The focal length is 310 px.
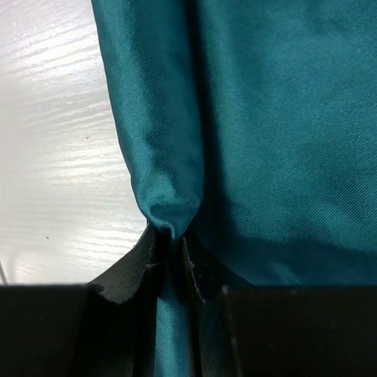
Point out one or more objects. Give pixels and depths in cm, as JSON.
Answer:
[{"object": "napkin", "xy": [159, 141], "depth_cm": 12.1}]

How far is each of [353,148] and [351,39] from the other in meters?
0.035

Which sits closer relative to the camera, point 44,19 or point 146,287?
point 146,287

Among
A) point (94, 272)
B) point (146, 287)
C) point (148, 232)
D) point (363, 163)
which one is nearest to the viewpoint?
point (146, 287)

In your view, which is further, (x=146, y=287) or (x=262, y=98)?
(x=262, y=98)

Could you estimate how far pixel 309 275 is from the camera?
130mm

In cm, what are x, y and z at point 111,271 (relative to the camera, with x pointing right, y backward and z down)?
(-2.3, -9.2, 2.5)

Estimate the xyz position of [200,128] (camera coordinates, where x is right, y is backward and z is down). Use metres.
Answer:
(0.005, -0.130, -0.025)

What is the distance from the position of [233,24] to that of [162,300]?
11.4cm

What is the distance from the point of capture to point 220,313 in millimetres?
42

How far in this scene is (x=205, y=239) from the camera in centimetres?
14.8

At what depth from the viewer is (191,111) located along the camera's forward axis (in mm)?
125

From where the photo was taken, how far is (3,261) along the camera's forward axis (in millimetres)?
272

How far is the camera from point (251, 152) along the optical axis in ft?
0.411

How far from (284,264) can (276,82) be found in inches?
2.93

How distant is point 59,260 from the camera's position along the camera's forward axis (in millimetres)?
224

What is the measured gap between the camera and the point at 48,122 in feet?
0.594
